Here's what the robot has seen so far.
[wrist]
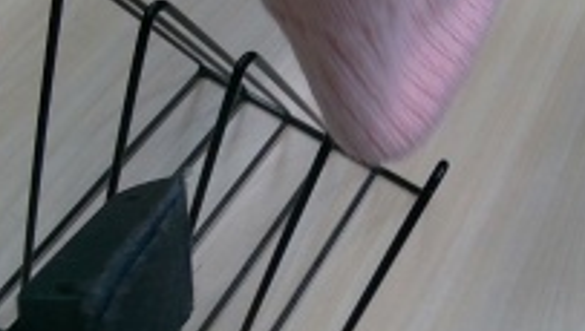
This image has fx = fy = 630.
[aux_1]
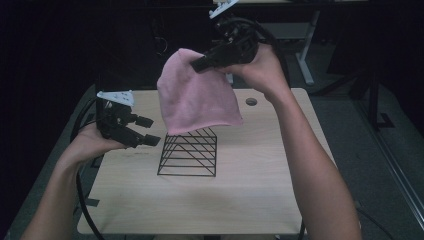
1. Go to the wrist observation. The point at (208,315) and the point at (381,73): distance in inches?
9.3 inches
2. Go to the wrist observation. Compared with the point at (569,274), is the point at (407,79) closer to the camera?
yes
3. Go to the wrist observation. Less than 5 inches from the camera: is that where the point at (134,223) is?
yes
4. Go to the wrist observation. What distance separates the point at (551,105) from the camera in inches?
15.9 inches
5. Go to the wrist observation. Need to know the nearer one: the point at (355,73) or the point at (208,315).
the point at (355,73)
